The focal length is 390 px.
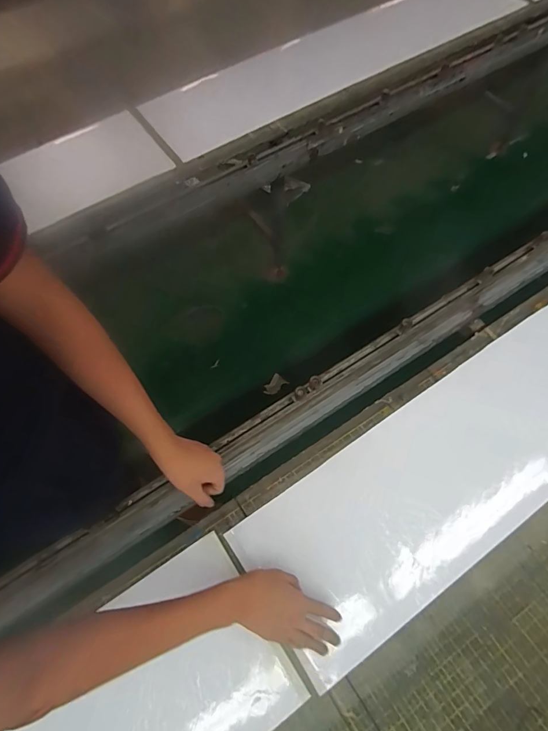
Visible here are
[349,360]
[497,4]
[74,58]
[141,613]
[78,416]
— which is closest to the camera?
[141,613]

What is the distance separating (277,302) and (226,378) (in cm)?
46.2

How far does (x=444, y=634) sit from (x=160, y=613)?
48.3 cm

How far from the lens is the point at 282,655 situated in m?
0.63

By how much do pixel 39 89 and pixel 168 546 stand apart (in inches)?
58.90

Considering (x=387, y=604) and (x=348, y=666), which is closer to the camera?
(x=348, y=666)

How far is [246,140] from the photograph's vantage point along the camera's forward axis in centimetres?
120.1

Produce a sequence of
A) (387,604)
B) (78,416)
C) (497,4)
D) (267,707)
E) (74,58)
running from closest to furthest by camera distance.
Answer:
(78,416) → (267,707) → (387,604) → (74,58) → (497,4)

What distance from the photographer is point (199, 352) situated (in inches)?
70.10

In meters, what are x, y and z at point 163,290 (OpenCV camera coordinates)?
(-0.519, -0.342, 1.840)

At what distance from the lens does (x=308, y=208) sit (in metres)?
2.11

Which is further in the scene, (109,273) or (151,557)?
(109,273)

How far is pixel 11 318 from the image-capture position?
0.40 metres

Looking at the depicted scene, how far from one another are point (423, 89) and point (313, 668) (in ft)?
5.21

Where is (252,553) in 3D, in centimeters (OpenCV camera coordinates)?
(-4.3, 37.5, 75.1)

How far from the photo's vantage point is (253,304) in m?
1.90

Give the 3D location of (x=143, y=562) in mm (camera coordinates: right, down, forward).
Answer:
(-240, 363, 692)

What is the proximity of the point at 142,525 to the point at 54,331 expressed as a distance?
1.468 feet

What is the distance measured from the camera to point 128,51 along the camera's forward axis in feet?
4.19

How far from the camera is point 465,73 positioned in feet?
4.29

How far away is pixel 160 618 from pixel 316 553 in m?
0.36

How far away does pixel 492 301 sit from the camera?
0.92m
